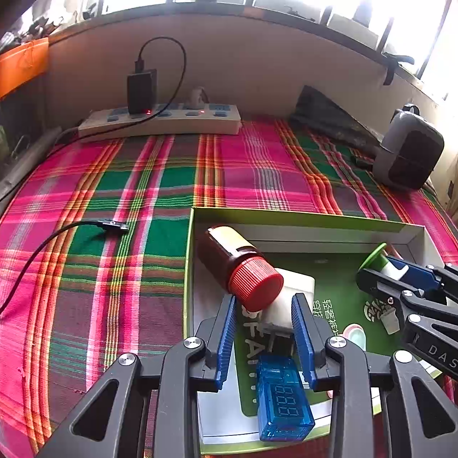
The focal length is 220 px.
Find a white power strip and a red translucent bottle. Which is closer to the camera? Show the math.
White power strip: at (217, 118), depth: about 27.6 cm
Red translucent bottle: at (233, 261), depth: about 11.9 cm
Depths: 11.9 < 27.6
Closer to the camera: red translucent bottle
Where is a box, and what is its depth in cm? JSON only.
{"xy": [327, 248], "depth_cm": 19.2}
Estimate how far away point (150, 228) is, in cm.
16.9
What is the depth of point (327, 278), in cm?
17.6
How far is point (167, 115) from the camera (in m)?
0.26
